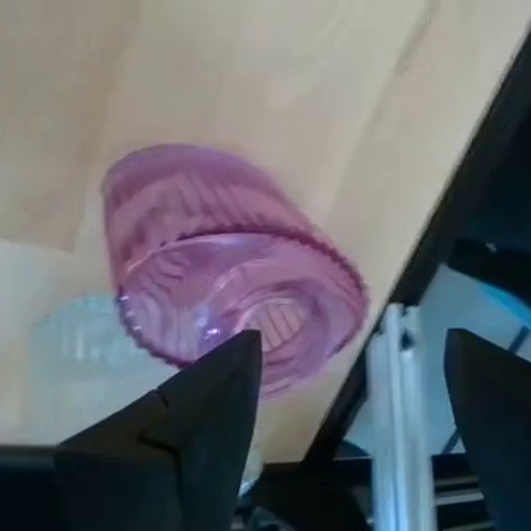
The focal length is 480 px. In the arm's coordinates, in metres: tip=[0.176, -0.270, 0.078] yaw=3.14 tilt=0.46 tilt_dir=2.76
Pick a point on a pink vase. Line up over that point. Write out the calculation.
Pink vase: at (233, 273)
Spot straight below the gripper: (317, 302)
Error right in the picture: about -0.021 m
Error up in the picture: about 0.013 m
Picture right, in the arm's axes = (cos(yaw), sin(yaw)) = (cos(3.14), sin(3.14)) = (-1.000, 0.002)
Picture up, in the arm's axes = (-sin(yaw), cos(yaw)) = (-0.002, -1.000)
Move = error right * picture right + error up * picture up = -0.021 * (-1.000, 0.002) + 0.013 * (-0.002, -1.000) = (0.021, -0.013) m
Goal = tip + move = (0.176, -0.270) + (0.021, -0.013) = (0.197, -0.283) m
Length of the move = sqrt(0.021^2 + (-0.013)^2) = 0.025 m
Already lined up (within 0.02 m)? 0.025 >= 0.02, so no
